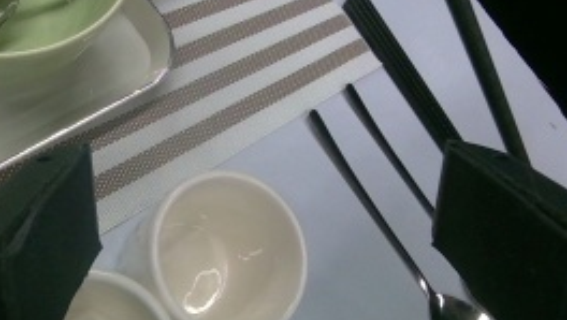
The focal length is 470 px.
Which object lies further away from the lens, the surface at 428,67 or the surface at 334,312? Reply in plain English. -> Of the two, the surface at 428,67 and the surface at 334,312, the farther is the surface at 428,67.
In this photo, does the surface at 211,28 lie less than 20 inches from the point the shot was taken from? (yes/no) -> yes
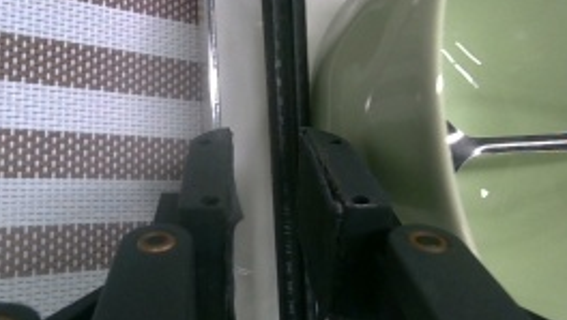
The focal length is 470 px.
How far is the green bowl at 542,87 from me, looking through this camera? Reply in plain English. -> The distance from the camera to the green bowl at 542,87 is 6.9 inches.
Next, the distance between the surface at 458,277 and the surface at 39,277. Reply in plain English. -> The vector from the surface at 458,277 to the surface at 39,277 has a length of 3.5 inches.
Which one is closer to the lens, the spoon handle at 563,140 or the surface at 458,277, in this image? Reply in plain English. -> Of the two, the spoon handle at 563,140 and the surface at 458,277, the one nearest the camera is the surface at 458,277.
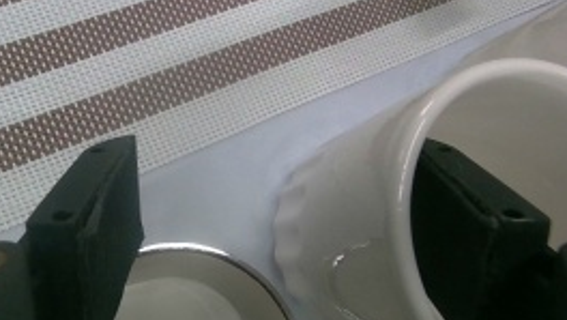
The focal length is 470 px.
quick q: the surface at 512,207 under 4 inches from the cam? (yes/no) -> yes
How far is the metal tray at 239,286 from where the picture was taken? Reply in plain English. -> The metal tray at 239,286 sits 4.5 inches from the camera.
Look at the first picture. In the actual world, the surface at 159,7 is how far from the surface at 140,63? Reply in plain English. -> The segment joining the surface at 159,7 and the surface at 140,63 has a length of 1.7 inches.
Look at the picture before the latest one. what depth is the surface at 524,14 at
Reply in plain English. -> The image puts the surface at 524,14 at a depth of 6.4 inches.
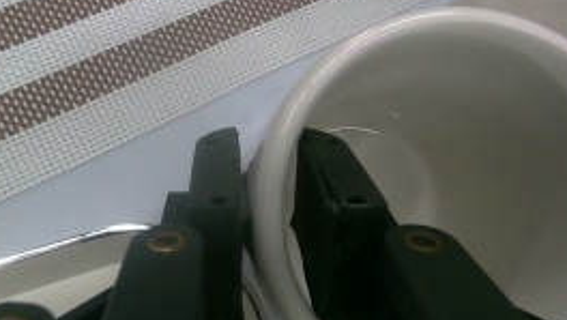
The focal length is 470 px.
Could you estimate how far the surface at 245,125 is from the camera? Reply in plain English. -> The surface at 245,125 has a depth from the camera of 5.4 inches.
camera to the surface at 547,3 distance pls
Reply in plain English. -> Looking through the camera, the surface at 547,3 is about 4.0 inches away.
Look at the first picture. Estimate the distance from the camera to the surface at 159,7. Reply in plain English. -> The surface at 159,7 appears at a camera distance of 10.5 inches.
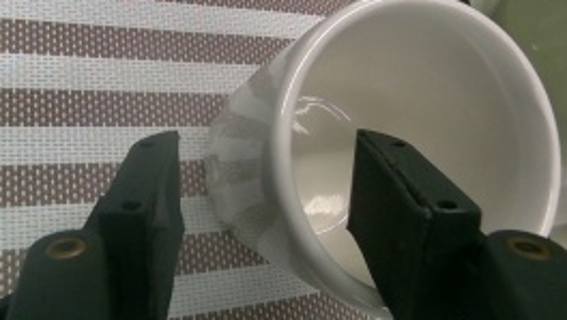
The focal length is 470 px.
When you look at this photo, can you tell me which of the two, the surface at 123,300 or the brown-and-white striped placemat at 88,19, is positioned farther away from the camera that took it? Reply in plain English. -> Between the surface at 123,300 and the brown-and-white striped placemat at 88,19, the greater distance from the camera belongs to the brown-and-white striped placemat at 88,19.
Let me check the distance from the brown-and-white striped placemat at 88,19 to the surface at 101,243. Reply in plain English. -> Straight-line distance, the brown-and-white striped placemat at 88,19 to the surface at 101,243: 3.8 inches.
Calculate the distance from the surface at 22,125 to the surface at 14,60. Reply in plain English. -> The actual distance between the surface at 22,125 and the surface at 14,60 is close to 0.8 inches.
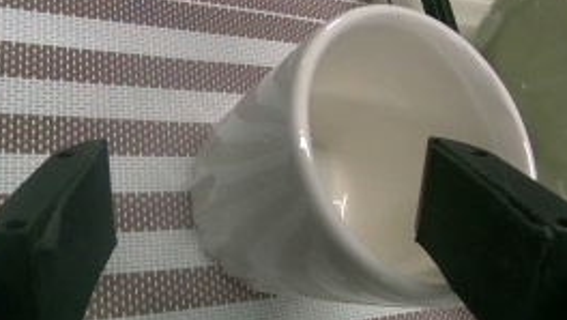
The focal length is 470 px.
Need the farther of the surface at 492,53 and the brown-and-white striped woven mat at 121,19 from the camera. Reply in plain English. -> Of the pair the surface at 492,53 and the brown-and-white striped woven mat at 121,19, the one farther out is the surface at 492,53.
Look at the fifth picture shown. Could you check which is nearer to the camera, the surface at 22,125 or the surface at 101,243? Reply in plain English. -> Comparing how far the surface at 22,125 and the surface at 101,243 are from the camera, the nearer is the surface at 101,243.
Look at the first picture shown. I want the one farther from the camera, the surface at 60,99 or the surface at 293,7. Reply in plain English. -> When the surface at 60,99 and the surface at 293,7 are compared by camera distance, the farther is the surface at 293,7.
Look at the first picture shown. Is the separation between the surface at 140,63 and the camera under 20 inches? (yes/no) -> yes
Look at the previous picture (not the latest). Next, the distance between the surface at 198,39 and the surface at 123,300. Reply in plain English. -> The direct distance between the surface at 198,39 and the surface at 123,300 works out to 4.1 inches.
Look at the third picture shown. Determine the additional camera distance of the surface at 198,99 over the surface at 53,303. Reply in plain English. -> Taking the surface at 53,303 as the reference, the surface at 198,99 is farther away by 2.8 inches.
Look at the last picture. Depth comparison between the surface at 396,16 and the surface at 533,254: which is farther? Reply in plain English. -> Of the surface at 396,16 and the surface at 533,254, the more remote from the camera is the surface at 396,16.
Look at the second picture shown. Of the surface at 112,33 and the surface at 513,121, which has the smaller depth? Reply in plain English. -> In the depth comparison of the surface at 112,33 and the surface at 513,121, the closer one is the surface at 112,33.
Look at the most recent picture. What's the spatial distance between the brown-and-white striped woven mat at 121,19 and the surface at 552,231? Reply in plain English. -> Straight-line distance, the brown-and-white striped woven mat at 121,19 to the surface at 552,231: 5.1 inches.
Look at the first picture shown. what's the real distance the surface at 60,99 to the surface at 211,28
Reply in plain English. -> The surface at 211,28 lies at a distance from the surface at 60,99 of about 4.1 inches.
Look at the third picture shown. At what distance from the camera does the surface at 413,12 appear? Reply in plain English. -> The depth of the surface at 413,12 is 6.7 inches.
